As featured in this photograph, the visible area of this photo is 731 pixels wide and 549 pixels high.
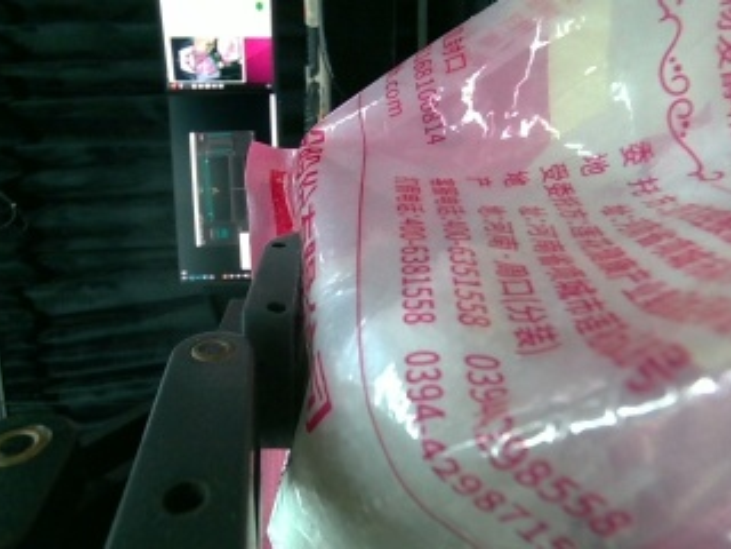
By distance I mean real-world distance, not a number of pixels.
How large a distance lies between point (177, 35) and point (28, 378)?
1.46 m

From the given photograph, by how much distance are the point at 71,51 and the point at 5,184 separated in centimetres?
56.1

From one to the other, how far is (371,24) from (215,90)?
72.2cm

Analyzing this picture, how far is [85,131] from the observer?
178.3cm

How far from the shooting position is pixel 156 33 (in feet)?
5.44

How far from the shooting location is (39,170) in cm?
179.4

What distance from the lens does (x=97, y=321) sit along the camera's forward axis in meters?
1.90

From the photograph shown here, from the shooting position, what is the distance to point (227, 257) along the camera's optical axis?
5.652ft

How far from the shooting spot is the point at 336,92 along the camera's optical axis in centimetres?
117.8

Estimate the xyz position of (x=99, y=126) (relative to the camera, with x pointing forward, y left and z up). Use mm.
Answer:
(1783, 996, 552)

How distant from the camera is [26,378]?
190.9 cm

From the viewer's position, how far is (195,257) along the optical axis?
1.72 metres

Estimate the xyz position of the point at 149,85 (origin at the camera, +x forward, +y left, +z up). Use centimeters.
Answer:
(176.8, 79.6, 69.5)

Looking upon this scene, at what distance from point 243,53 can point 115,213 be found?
0.78 metres

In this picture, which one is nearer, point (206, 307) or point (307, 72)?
point (307, 72)

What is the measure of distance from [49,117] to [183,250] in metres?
0.73

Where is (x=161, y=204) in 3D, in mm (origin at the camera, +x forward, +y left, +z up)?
(1847, 784, 267)

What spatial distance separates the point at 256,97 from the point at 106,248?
2.742 ft

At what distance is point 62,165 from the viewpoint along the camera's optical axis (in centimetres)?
179.8
